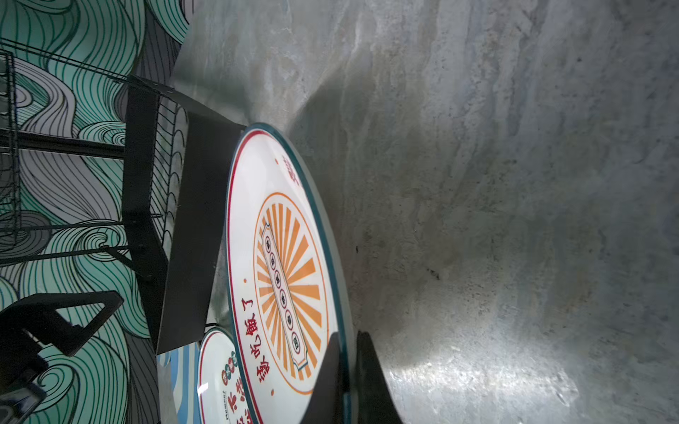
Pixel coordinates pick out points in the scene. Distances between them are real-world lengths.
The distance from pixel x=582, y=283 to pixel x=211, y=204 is 30 cm.
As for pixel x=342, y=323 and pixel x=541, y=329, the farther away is pixel x=541, y=329.
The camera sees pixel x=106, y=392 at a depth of 59 cm.
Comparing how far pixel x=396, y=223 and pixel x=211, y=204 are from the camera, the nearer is pixel x=396, y=223.
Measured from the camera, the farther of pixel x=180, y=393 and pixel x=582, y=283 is pixel x=180, y=393.
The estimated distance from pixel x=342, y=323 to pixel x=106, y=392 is 87 cm.
